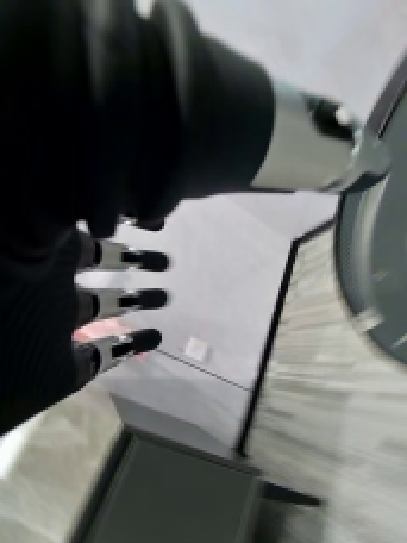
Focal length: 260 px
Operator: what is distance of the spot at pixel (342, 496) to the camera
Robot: 63.6 cm
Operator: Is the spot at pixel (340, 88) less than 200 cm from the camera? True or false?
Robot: true
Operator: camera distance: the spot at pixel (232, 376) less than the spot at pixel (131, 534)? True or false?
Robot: false
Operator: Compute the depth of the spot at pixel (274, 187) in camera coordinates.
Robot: 7.6 cm
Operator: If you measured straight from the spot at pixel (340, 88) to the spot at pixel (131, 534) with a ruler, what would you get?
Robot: 118.4 cm
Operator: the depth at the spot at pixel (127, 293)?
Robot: 17.2 cm
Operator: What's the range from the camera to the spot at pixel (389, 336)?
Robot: 28.4 cm
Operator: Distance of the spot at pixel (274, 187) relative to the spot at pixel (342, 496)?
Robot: 85.2 cm
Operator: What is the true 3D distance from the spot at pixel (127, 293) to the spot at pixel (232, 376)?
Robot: 98.9 cm
